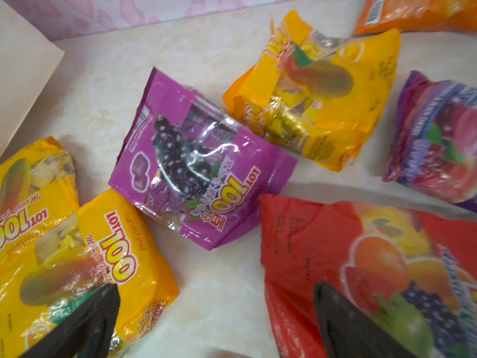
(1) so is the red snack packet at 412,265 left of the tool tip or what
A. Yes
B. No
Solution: B
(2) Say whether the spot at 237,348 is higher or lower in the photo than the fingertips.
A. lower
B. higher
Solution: A
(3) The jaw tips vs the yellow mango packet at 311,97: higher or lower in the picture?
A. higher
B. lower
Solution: B
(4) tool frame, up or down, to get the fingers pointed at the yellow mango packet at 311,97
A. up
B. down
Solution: A
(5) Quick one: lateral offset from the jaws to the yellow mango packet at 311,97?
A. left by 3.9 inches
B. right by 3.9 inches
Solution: B
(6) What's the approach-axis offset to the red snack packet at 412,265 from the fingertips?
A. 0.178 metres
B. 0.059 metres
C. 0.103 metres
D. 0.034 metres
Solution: D
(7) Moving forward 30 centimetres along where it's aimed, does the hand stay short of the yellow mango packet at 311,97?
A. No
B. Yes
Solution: A
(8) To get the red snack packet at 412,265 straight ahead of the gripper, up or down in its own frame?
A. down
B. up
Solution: A
